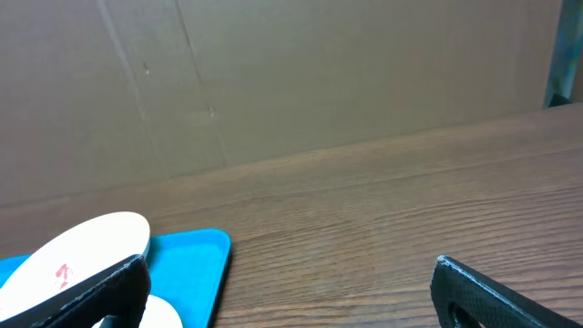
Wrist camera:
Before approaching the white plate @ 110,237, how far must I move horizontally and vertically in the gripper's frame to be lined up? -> It's 27.2 cm left and 21.6 cm down.
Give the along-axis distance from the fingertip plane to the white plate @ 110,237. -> The white plate @ 110,237: 28.4 cm.
